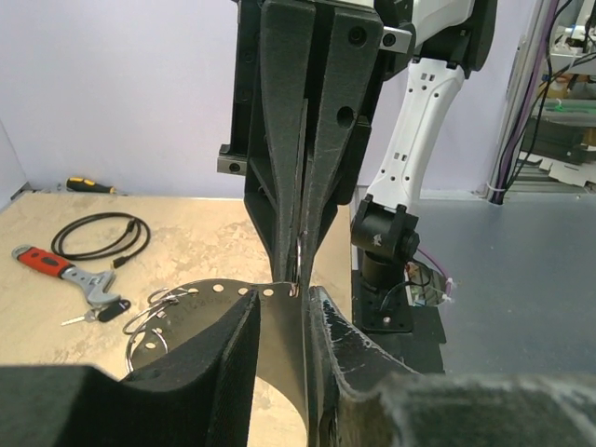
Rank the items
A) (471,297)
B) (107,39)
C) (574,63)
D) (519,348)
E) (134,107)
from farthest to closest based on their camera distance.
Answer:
(134,107), (107,39), (574,63), (471,297), (519,348)

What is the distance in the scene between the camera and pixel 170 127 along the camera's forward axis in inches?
32.28

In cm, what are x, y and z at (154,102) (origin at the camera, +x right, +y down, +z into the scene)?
(-28.3, -23.7, 79.4)

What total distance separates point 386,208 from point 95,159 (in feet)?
2.233

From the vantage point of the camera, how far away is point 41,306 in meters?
0.600

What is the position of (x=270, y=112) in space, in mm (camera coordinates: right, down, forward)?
(-11, -46, 167)

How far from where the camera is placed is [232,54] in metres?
0.724

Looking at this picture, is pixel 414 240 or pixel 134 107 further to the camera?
pixel 134 107

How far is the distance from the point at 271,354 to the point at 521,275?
59.6 cm

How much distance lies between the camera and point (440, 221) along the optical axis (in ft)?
2.476

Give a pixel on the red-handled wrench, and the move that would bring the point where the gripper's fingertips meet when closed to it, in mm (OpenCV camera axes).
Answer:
(60,267), offset (-379, 46, 503)

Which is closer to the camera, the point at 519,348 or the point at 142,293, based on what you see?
the point at 519,348

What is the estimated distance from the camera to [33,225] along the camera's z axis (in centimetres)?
77.4

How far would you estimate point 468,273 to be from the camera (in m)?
0.631

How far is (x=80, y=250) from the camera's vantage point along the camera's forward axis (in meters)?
0.707

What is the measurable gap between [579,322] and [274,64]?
592mm

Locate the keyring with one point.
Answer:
(131, 347)

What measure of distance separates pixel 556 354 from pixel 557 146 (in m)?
0.667

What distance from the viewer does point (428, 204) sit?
80.1 centimetres

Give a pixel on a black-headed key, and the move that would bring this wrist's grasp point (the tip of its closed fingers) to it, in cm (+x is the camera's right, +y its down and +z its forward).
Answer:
(107,309), offset (-27.3, 10.0, 43.7)
